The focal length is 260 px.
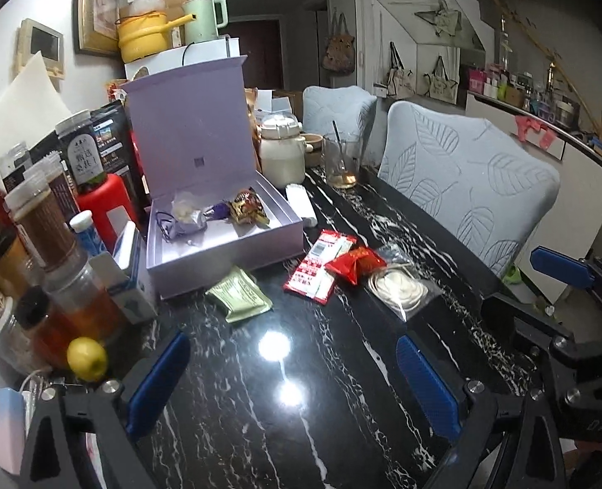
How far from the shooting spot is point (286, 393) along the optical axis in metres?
0.22

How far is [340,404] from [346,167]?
449 mm

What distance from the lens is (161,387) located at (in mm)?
73

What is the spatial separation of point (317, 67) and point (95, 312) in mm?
3443

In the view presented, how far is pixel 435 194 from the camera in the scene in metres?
0.51

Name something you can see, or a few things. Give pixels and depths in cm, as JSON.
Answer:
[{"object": "black marble-patterned table", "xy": [251, 414], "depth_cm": 19.9}]

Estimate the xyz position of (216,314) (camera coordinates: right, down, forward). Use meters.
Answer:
(-0.105, 0.086, 0.296)

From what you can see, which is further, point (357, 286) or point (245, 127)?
point (245, 127)

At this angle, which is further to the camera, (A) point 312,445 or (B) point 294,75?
(B) point 294,75

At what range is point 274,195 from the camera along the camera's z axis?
0.44m

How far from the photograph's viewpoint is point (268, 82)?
3.34m

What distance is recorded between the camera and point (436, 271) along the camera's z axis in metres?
0.34

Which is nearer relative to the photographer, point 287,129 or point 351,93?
point 287,129

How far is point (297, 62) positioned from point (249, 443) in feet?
13.00

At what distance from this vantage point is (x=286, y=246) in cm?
36.1

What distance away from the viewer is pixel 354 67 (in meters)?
1.80

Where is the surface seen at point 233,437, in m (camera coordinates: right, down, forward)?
(-0.061, 0.177, 0.180)

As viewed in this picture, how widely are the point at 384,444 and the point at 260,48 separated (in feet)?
13.96
